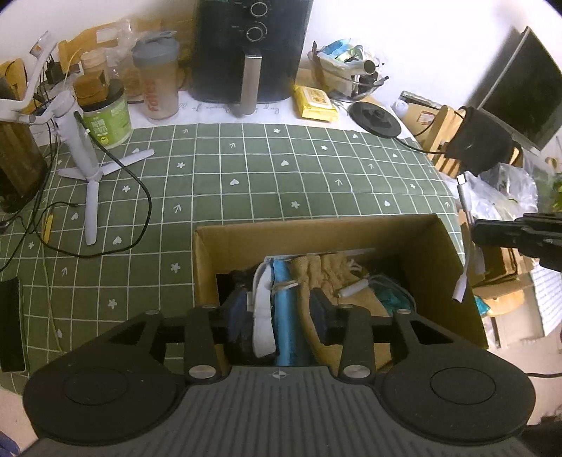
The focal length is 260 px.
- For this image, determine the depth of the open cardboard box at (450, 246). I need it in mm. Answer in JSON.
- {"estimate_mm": 244}
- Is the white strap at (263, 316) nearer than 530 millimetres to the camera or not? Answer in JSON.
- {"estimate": true}
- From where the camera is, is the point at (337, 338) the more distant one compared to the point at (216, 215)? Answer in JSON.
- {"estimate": false}
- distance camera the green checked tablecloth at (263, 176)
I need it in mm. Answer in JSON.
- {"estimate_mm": 455}
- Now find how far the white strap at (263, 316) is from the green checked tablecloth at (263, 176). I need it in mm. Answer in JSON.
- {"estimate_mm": 292}
